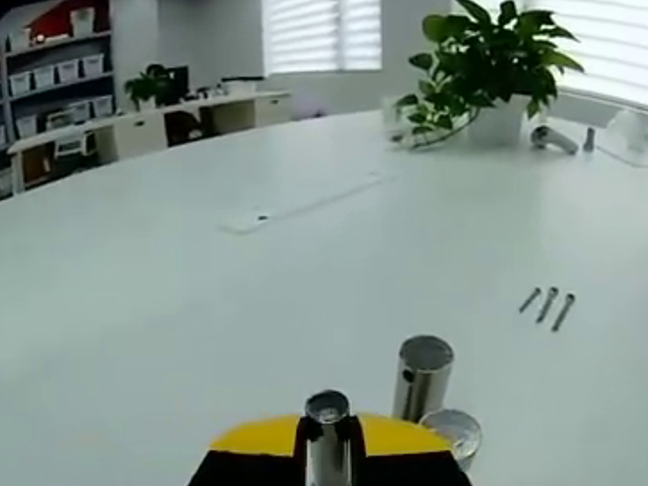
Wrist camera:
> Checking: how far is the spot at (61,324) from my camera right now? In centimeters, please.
24 centimeters, roughly.
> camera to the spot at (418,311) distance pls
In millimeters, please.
252 millimeters.
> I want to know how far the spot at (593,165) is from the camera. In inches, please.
It's roughly 27 inches from the lens.
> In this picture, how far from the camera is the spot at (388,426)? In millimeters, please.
That's 94 millimeters.
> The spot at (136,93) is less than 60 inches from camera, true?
No.
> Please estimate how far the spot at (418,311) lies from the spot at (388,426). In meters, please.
Somewhere around 0.16 meters.
